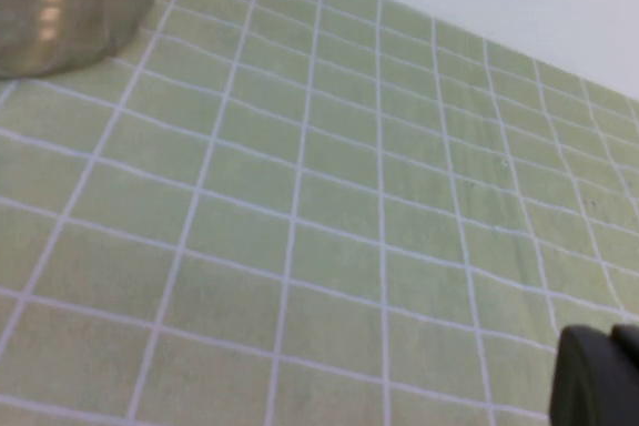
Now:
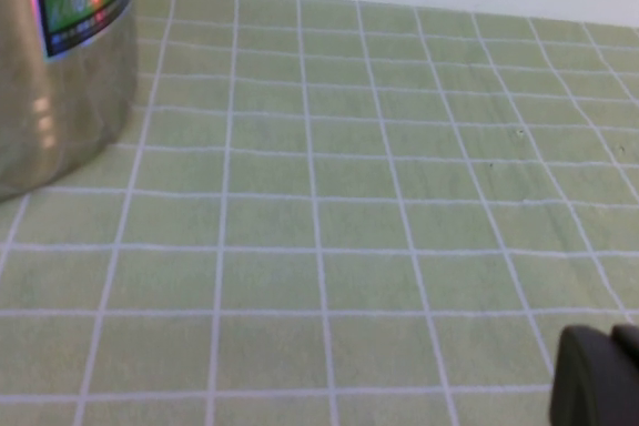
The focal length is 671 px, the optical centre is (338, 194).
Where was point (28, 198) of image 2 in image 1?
[14, 84]
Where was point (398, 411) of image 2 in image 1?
[336, 390]
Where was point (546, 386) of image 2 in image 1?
[479, 403]
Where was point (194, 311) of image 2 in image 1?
[158, 242]
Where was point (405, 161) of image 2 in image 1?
[393, 158]
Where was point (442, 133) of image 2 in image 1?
[432, 142]
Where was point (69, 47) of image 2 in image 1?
out of view
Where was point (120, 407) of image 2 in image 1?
[63, 315]
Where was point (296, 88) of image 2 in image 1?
[304, 58]
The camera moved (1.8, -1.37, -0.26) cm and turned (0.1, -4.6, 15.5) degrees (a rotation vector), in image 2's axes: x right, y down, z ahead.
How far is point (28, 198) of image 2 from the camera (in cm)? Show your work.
Match in image 1: (14, 84)
Lens distortion: small
Corrected for the turn = (14, 84) rotated by (-0.1, 4.6, -15.5) degrees = (61, 169)
Disparity in x = 61 - 28 = 33 px
Pixels from centre = 61 - 338 = -277 px
Depth = (focal length * move right - pixels from centre * move ahead) / disparity = (671 * 1.8 - (-277) * (-0.26)) / 33 = (1207.8 - 72.02) / 33 = 1135.78 / 33 = 34.4 cm
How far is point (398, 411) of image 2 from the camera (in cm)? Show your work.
Match in image 1: (336, 390)
Lens distortion: small
Corrected for the turn = (336, 390) rotated by (-0.1, 4.6, -15.5) degrees = (442, 379)
Disparity in x = 442 - 398 = 44 px
Pixels from centre = 442 - 338 = 104 px
Depth = (focal length * move right - pixels from centre * move ahead) / disparity = (671 * 1.8 - 104 * (-0.26)) / 44 = (1207.8 - (-27.04)) / 44 = 1234.84 / 44 = 28.1 cm
